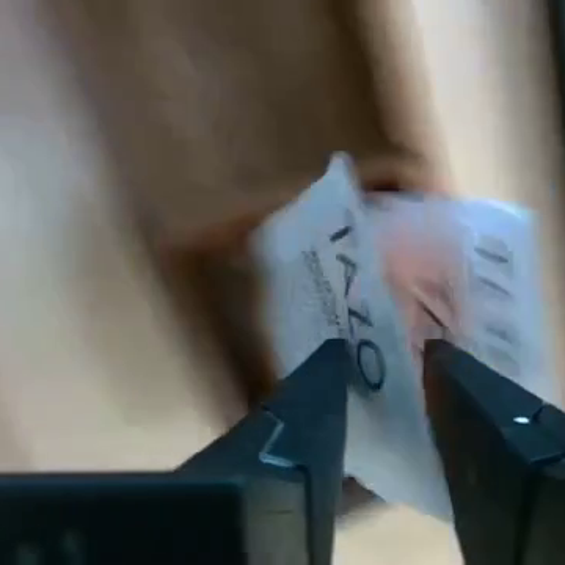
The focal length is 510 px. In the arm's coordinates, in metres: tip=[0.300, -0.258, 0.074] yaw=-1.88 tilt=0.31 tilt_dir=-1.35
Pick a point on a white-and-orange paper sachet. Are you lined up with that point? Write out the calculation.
White-and-orange paper sachet: pixel (394, 339)
Where the gripper would land: (394, 365)
Gap right in the picture ≈ -0.001 m
Gap up in the picture ≈ 0.007 m
Picture right, in the arm's axes = (cos(yaw), sin(yaw)) = (cos(-1.88), sin(-1.88)) = (-0.304, -0.953)
Picture up, in the arm's axes = (-sin(yaw), cos(yaw)) = (0.953, -0.304)
Move = gap right · picture right + gap up · picture up = -0.001 · (-0.304, -0.953) + 0.007 · (0.953, -0.304) = (0.007, -0.001) m
Goal = tip + move = (0.300, -0.258) + (0.007, -0.001) = (0.307, -0.259) m
Distance to move = √(0.007² + (-0.001)²) = 0.007 m
Lined up (within 0.02 m)? 0.007 < 0.02, so yes
